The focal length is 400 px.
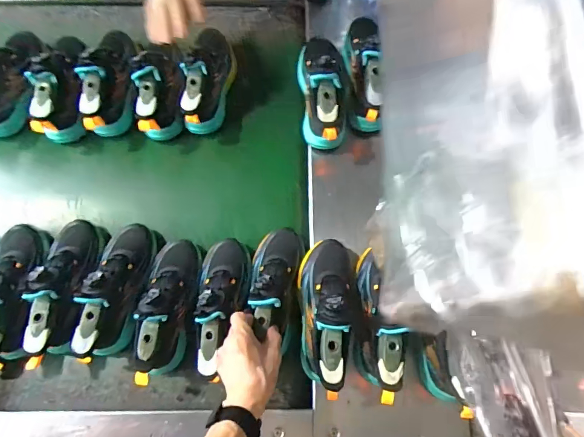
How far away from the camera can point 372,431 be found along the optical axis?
24.20 inches

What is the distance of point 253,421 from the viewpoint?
47.8 centimetres

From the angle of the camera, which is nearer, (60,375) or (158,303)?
(158,303)

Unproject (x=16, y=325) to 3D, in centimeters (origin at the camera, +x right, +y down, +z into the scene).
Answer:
(-43.3, 16.7, 62.9)

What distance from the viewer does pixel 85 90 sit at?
718 mm

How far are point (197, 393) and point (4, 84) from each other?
675mm

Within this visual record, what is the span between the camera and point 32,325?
59.7 centimetres

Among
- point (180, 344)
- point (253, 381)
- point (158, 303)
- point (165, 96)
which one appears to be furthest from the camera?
point (165, 96)

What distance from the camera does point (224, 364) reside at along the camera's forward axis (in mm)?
534

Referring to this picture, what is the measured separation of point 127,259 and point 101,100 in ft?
1.01

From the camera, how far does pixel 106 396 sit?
66.4 cm

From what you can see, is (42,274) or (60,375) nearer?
(42,274)

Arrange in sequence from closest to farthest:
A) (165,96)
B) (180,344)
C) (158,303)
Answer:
1. (158,303)
2. (180,344)
3. (165,96)

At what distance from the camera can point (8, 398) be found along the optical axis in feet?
2.17

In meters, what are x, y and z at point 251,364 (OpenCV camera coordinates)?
(-0.052, 0.189, 0.519)

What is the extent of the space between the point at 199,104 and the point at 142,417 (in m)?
0.52

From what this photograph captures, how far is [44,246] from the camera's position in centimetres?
71.3

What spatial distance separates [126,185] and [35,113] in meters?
0.19

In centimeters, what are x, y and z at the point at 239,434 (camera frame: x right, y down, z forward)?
(-5.9, 24.4, 45.2)

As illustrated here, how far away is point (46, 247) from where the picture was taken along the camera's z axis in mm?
716

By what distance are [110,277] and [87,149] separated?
1.062 ft

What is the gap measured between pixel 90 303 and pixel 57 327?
86 mm

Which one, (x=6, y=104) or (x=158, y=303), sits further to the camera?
(x=6, y=104)
